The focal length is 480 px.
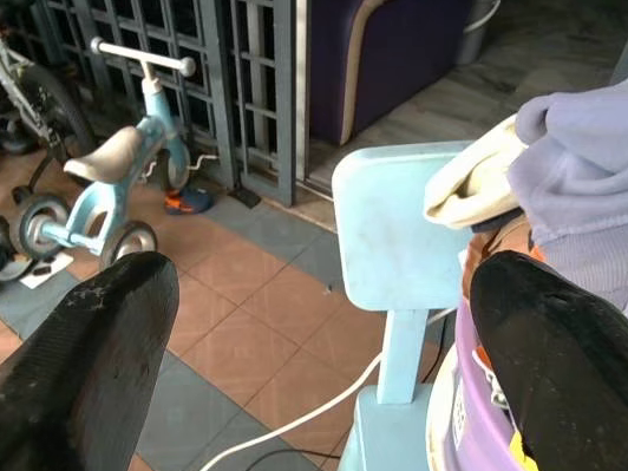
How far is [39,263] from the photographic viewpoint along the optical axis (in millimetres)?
1194

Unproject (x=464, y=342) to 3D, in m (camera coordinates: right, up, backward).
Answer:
(0.104, -0.074, -0.331)

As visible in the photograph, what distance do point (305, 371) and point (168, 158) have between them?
0.719 meters

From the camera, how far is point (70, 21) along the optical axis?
4.909 ft

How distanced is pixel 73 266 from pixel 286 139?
63.1 cm

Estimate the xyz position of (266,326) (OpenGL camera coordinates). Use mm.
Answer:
(-108, -205, -1068)

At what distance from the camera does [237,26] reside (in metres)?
1.164

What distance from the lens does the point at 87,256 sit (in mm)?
1216

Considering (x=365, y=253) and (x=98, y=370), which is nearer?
(x=98, y=370)

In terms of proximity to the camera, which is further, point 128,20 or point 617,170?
point 128,20

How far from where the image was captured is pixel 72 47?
5.144 feet

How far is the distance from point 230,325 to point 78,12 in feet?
3.601

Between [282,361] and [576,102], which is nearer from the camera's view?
[576,102]

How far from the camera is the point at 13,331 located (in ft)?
3.436

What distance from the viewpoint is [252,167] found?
1390 millimetres

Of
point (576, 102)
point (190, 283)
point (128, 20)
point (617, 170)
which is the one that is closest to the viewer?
point (617, 170)

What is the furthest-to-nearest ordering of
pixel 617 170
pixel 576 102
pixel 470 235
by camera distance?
1. pixel 470 235
2. pixel 576 102
3. pixel 617 170

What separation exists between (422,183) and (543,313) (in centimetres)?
38.4

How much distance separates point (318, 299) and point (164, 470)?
48.5 cm

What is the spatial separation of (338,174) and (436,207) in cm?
11.2

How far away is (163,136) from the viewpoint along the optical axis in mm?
1268

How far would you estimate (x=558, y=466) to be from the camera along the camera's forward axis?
0.244 feet

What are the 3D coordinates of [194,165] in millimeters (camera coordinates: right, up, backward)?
(-361, 210, -1436)
